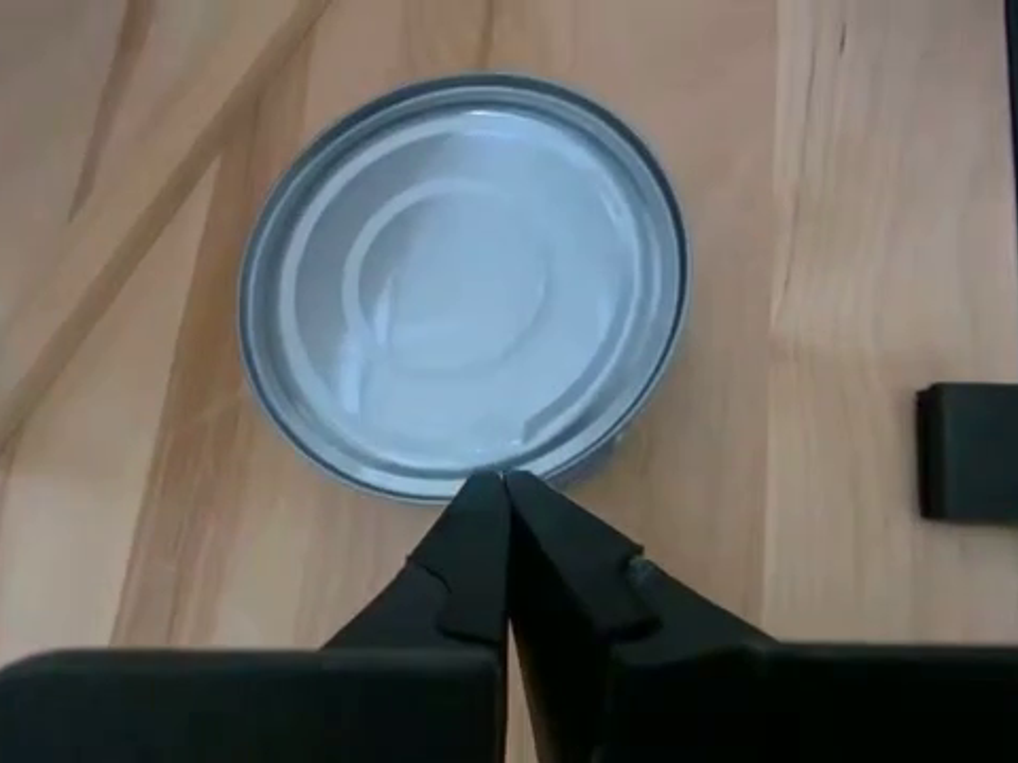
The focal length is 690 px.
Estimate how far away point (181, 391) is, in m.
0.177
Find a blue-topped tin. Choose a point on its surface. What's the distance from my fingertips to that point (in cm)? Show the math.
Where the fingertips would meet: at (495, 508), depth ≈ 11.0 cm
Blue-topped tin: at (467, 287), depth ≈ 12.7 cm
Ahead = object depth - fingertip depth = 12.7 - 11.0 = 1.7 cm
Right of the fingertips ≈ -0.3 cm
Down from the fingertips ≈ -3.8 cm
Total distance = √(ahead² + right² + down²) = √(1.7² + (-0.3)² + (-3.8)²) = 4.2 cm
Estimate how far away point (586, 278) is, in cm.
12.2
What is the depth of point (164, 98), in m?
0.204
